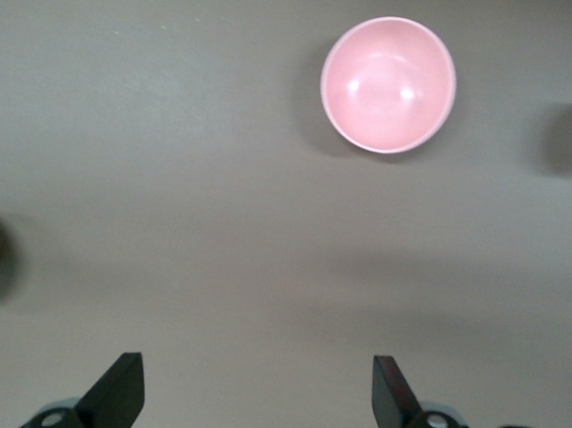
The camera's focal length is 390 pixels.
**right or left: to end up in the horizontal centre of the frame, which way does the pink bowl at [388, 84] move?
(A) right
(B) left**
B

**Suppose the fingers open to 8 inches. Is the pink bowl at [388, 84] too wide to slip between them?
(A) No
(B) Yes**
A

